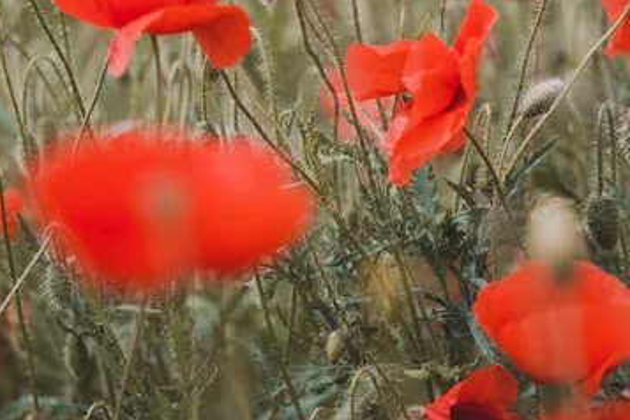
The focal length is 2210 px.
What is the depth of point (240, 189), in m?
0.527
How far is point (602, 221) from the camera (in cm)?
64.5
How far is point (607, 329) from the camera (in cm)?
56.3
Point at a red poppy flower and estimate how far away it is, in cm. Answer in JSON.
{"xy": [168, 207], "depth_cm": 51.1}
